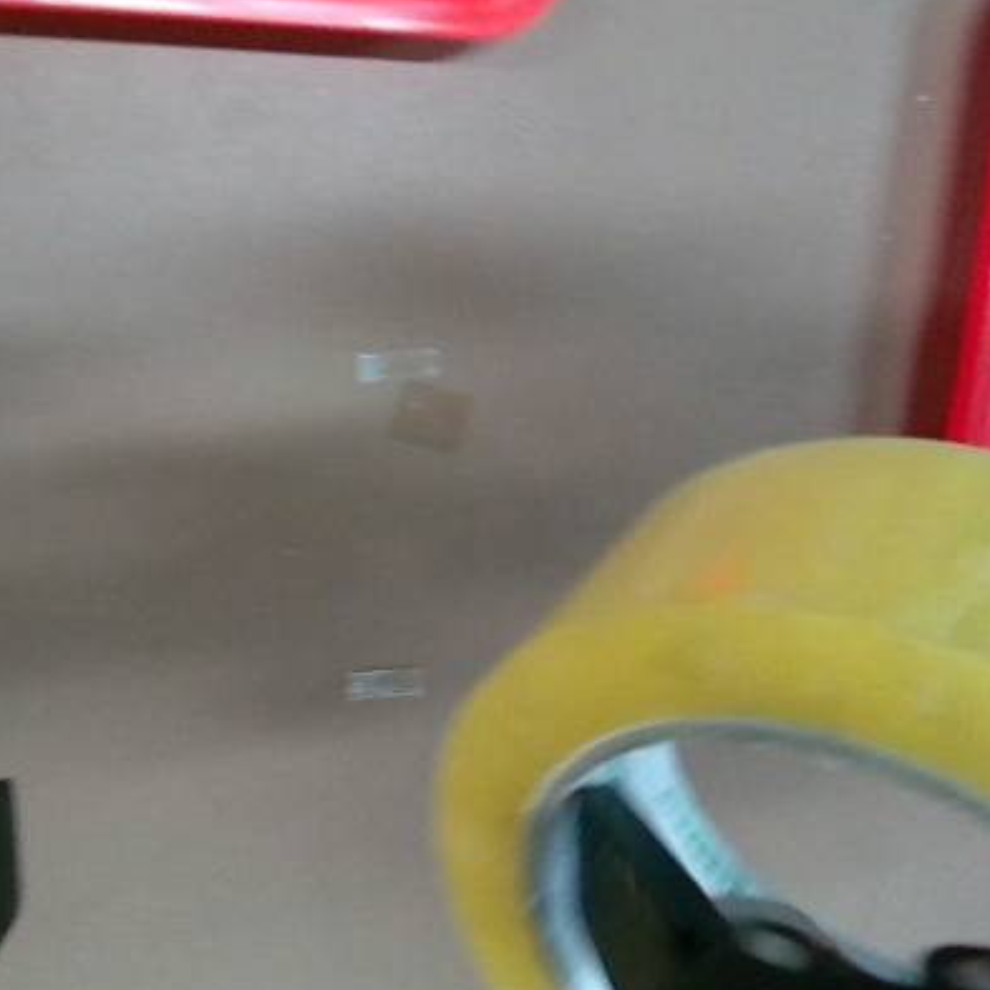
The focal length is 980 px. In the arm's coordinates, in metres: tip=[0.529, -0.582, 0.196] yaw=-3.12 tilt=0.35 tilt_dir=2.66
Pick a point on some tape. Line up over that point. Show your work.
Tape: pixel (925, 608)
Going straight down, the gripper lands at: (157, 471)
Gap right in the picture: about 0.059 m
Gap up in the picture: about 0.053 m (measured in the arm's xy plane; from this camera angle, the point appears below the landing spot)
Picture right, in the arm's axes = (cos(yaw), sin(yaw)) = (cos(-3.12), sin(-3.12)) = (-1.000, -0.022)
Picture up, in the arm's axes = (-sin(yaw), cos(yaw)) = (0.022, -1.000)
Move = gap right * picture right + gap up * picture up = 0.059 * (-1.000, -0.022) + 0.053 * (0.022, -1.000) = (-0.058, -0.054) m
Target = tip + move = (0.529, -0.582) + (-0.058, -0.054) = (0.471, -0.636) m
Length of the move = sqrt((-0.058)^2 + (-0.054)^2) = 0.079 m
Lined up already (within 0.02 m)? 0.079 >= 0.02, so no
